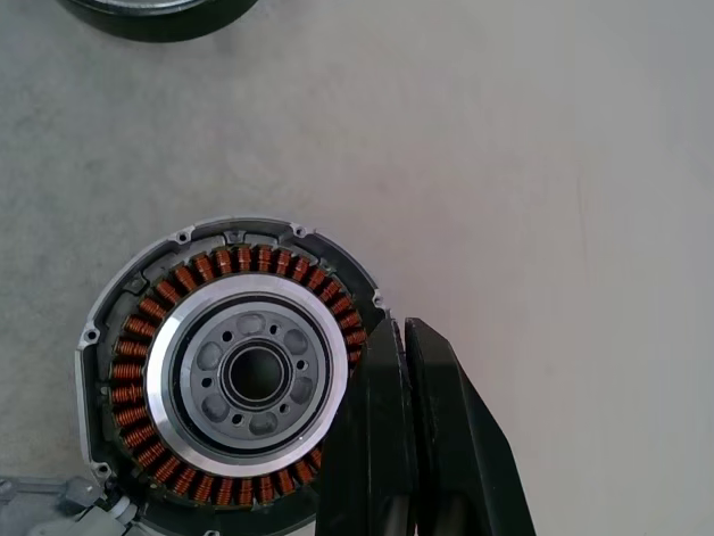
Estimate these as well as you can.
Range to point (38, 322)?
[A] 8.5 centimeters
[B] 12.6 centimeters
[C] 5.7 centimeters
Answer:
[B]
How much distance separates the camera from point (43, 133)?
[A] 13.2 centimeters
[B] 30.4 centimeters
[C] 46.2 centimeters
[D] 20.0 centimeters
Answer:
[A]
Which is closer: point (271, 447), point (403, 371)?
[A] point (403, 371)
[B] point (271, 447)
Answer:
[A]
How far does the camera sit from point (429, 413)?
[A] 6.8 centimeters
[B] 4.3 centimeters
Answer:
[A]
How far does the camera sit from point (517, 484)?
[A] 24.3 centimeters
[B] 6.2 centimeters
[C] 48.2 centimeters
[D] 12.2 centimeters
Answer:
[B]
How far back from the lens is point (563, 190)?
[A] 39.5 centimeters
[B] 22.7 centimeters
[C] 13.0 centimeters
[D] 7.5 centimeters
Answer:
[B]
